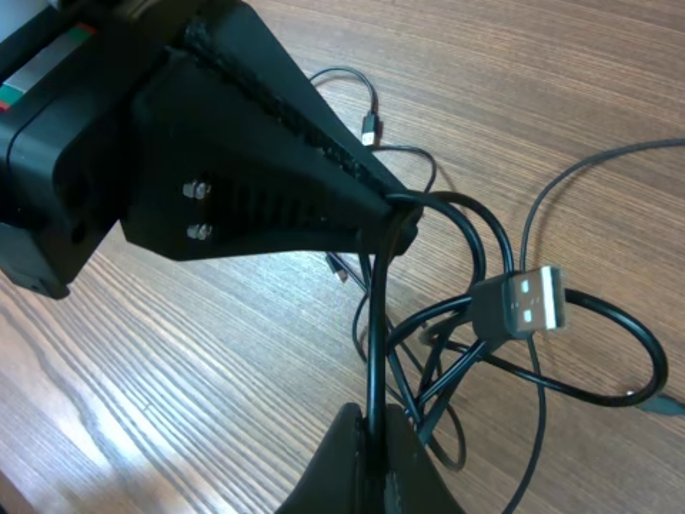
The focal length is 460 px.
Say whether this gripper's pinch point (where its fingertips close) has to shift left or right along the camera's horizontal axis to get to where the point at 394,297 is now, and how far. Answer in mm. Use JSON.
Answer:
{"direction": "right", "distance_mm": 36}

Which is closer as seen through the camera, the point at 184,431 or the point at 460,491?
the point at 460,491

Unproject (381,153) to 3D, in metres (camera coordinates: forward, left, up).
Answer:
(0.407, -0.035, 0.091)

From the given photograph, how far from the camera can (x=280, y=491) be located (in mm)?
356

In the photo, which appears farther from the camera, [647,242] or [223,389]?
[223,389]

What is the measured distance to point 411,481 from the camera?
62 millimetres

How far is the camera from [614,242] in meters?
0.326

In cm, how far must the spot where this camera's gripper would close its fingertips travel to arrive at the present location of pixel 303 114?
7.9

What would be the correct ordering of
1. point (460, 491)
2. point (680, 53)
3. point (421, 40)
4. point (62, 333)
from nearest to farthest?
1. point (460, 491)
2. point (680, 53)
3. point (421, 40)
4. point (62, 333)

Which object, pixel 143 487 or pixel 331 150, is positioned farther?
pixel 143 487

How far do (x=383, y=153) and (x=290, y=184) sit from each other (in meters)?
0.300

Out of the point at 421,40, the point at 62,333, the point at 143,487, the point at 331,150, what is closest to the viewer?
the point at 331,150

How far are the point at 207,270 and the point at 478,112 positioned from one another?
279 millimetres

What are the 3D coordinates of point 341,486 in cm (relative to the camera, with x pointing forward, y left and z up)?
(6.1, 0.0, -3.0)

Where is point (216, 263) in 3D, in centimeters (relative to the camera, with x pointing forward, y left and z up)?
(43.2, 11.4, -0.6)

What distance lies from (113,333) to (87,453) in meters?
0.105

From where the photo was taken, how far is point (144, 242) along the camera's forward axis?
144 mm

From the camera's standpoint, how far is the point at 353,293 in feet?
1.250

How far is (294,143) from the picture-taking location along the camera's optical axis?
0.121 meters

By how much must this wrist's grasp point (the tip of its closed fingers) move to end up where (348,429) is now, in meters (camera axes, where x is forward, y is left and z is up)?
(-0.016, 0.005, 0.005)

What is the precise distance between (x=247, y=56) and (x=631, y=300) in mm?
310

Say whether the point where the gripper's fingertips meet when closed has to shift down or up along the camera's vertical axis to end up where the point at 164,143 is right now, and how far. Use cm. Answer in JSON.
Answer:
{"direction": "up", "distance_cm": 6.0}

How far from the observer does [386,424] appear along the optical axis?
0.081m

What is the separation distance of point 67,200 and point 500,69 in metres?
0.383

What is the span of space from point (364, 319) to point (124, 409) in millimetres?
232

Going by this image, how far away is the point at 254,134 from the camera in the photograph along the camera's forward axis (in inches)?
4.53

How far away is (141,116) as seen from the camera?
102mm
